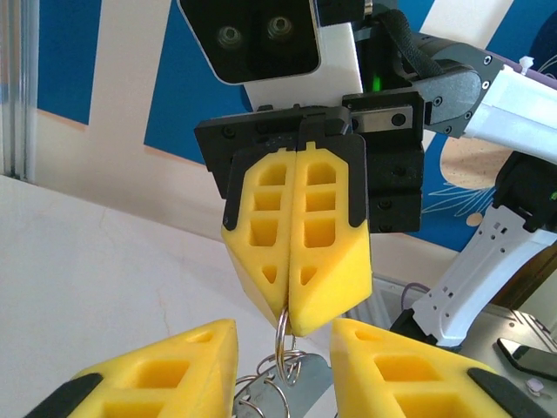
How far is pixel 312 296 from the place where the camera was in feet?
0.33

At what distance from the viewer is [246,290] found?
0.384ft

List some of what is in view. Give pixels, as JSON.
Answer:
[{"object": "keyring", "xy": [281, 336]}]

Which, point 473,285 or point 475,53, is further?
point 473,285

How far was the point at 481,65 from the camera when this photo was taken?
22.7cm

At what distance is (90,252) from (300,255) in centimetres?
56.8

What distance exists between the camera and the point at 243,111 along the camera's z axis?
66.2 cm

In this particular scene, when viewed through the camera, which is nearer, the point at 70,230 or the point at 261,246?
the point at 261,246

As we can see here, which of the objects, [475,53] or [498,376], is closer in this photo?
[498,376]

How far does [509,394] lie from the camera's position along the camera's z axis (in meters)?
0.06

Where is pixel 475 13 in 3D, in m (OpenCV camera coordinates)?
(0.336, -0.333, 0.579)

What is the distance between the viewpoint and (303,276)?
10.4cm

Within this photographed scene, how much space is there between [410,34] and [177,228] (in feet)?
1.95

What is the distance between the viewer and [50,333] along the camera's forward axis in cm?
43.0

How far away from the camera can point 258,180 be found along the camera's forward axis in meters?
0.13

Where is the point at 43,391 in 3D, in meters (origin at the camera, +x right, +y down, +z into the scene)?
(-0.259, 0.202, 0.374)

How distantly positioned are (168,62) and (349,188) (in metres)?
0.61

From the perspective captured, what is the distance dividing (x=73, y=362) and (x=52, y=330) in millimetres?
57
